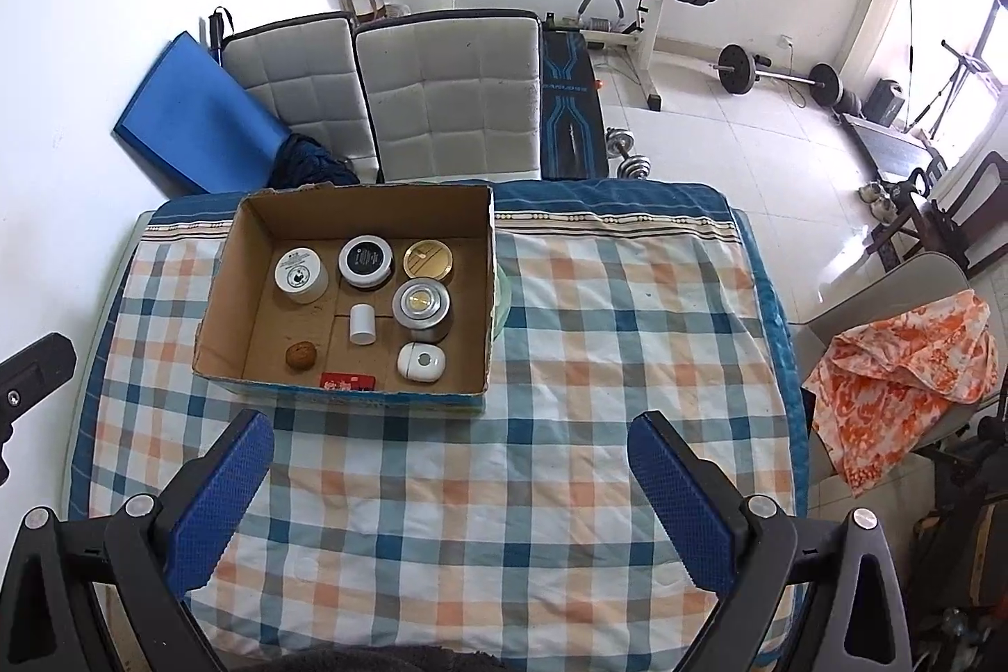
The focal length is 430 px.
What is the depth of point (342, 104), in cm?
98.5
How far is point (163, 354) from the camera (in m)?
0.546
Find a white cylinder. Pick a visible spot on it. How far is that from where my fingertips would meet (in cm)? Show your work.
Where the fingertips would meet: at (451, 408), depth ≈ 12.9 cm
White cylinder: at (299, 272), depth ≈ 54.0 cm
Ahead = object depth - fingertip depth = 54.0 - 12.9 = 41.1 cm
Right of the fingertips ≈ -19.6 cm
Down from the fingertips ≈ -6.1 cm
Distance = sqrt(ahead^2 + right^2 + down^2) = sqrt(41.1^2 + (-19.6)^2 + (-6.1)^2) = 45.9 cm
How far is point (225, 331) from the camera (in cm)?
48.7
